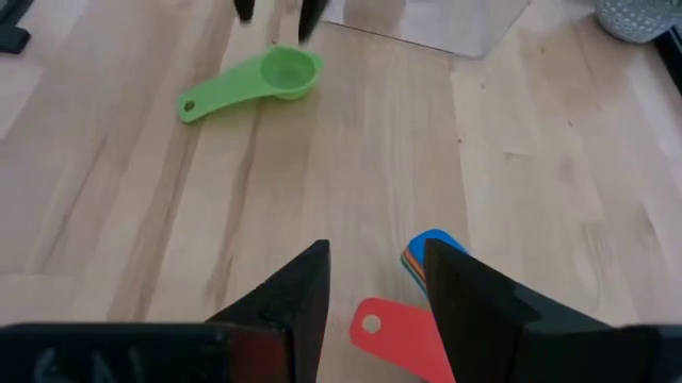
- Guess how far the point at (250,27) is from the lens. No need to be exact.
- 0.35 metres
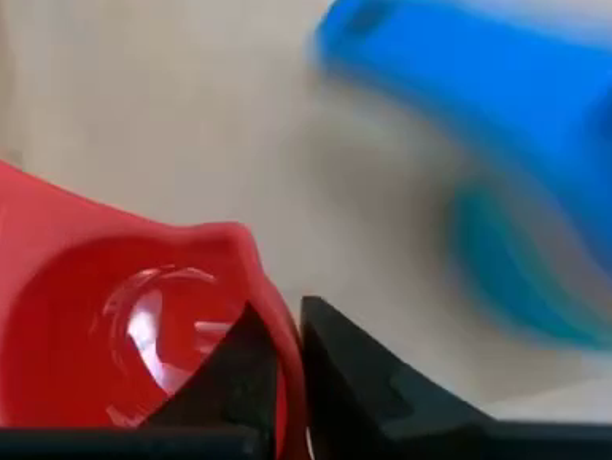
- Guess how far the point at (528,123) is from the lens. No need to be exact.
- 0.13 metres
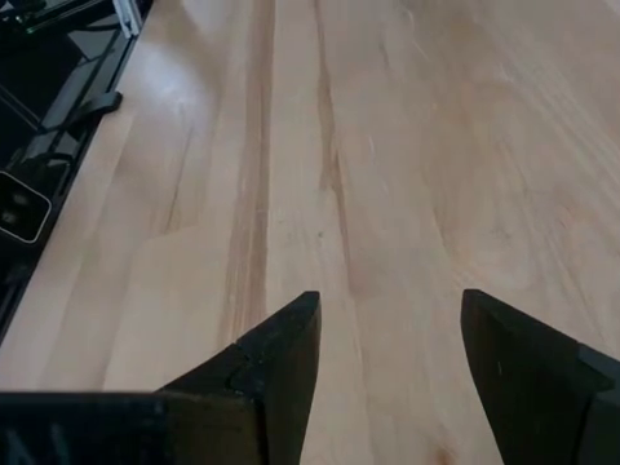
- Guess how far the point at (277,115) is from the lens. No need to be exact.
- 0.31 metres
